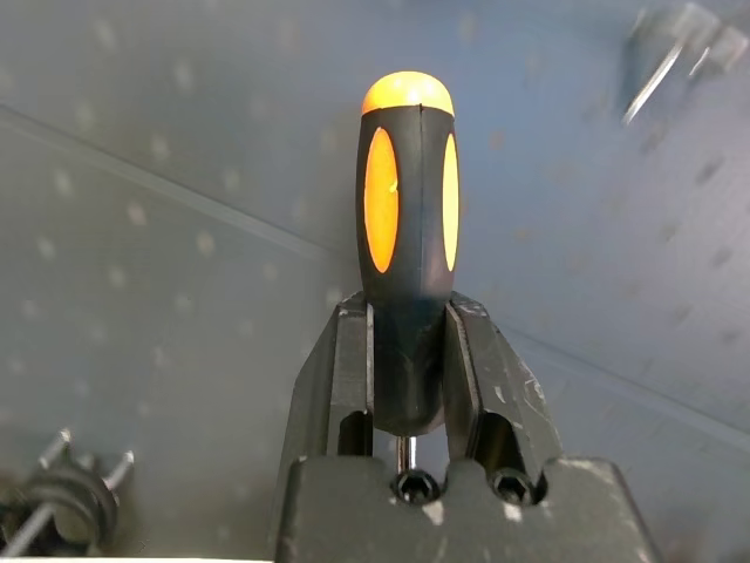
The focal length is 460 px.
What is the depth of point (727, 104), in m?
0.16
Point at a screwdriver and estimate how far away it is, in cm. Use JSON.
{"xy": [406, 253], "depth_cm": 11.0}
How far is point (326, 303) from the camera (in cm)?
17.4
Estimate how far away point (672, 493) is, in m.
0.21
